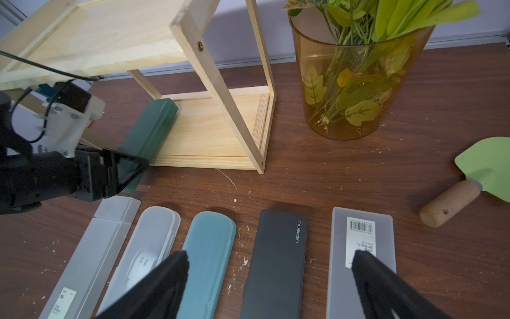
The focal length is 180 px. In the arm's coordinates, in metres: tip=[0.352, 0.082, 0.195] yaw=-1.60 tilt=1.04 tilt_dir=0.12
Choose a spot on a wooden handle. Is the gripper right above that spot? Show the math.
Wooden handle: pixel (461, 194)
Spot straight below the gripper: (293, 272)
Error right in the picture ~ 0.210 m
Error up in the picture ~ 0.077 m
Picture right, in the arm's axes = (cos(yaw), sin(yaw)) = (cos(-1.60), sin(-1.60)) = (-0.029, -1.000)
Picture up, in the arm's axes = (-sin(yaw), cos(yaw)) = (1.000, -0.029)
Move = error right * picture right + error up * picture up = 0.210 * (-0.029, -1.000) + 0.077 * (1.000, -0.029) = (0.071, -0.212) m
Goal = tip + move = (0.352, 0.082) + (0.071, -0.212) = (0.423, -0.130) m
Distance to move = sqrt(0.071**2 + (-0.212)**2) = 0.224 m
Lined up (within 0.02 m)? 0.224 >= 0.02, so no
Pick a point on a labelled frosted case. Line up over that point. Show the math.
Labelled frosted case: pixel (151, 242)
Spot straight below the gripper: (293, 272)
Error right in the picture ~ -0.238 m
Error up in the picture ~ 0.041 m
Picture right, in the arm's axes = (cos(yaw), sin(yaw)) = (cos(-1.60), sin(-1.60)) = (-0.029, -1.000)
Picture up, in the arm's axes = (-sin(yaw), cos(yaw)) = (1.000, -0.029)
Move = error right * picture right + error up * picture up = -0.238 * (-0.029, -1.000) + 0.041 * (1.000, -0.029) = (0.048, 0.237) m
Goal = tip + move = (0.352, 0.082) + (0.048, 0.237) = (0.400, 0.319) m
Distance to move = sqrt(0.048**2 + 0.237**2) = 0.242 m
Already lined up (within 0.02 m)? 0.242 >= 0.02, so no
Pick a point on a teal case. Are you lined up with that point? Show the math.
Teal case: pixel (211, 234)
Spot straight below the gripper: (293, 272)
Error right in the picture ~ -0.124 m
Error up in the picture ~ 0.048 m
Picture right, in the arm's axes = (cos(yaw), sin(yaw)) = (cos(-1.60), sin(-1.60)) = (-0.029, -1.000)
Picture up, in the arm's axes = (-sin(yaw), cos(yaw)) = (1.000, -0.029)
Move = error right * picture right + error up * picture up = -0.124 * (-0.029, -1.000) + 0.048 * (1.000, -0.029) = (0.052, 0.123) m
Goal = tip + move = (0.352, 0.082) + (0.052, 0.123) = (0.404, 0.205) m
Distance to move = sqrt(0.052**2 + 0.123**2) = 0.134 m
Lined up (within 0.02 m)? 0.134 >= 0.02, so no
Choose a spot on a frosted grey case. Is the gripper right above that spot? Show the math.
Frosted grey case: pixel (344, 302)
Spot straight below the gripper: (293, 272)
Error right in the picture ~ 0.054 m
Error up in the picture ~ -0.026 m
Picture right, in the arm's axes = (cos(yaw), sin(yaw)) = (cos(-1.60), sin(-1.60)) = (-0.029, -1.000)
Picture up, in the arm's axes = (-sin(yaw), cos(yaw)) = (1.000, -0.029)
Move = error right * picture right + error up * picture up = 0.054 * (-0.029, -1.000) + (-0.026) * (1.000, -0.029) = (-0.028, -0.053) m
Goal = tip + move = (0.352, 0.082) + (-0.028, -0.053) = (0.324, 0.029) m
Distance to move = sqrt((-0.028)**2 + (-0.053)**2) = 0.060 m
Lined up (within 0.02 m)? 0.060 >= 0.02, so no
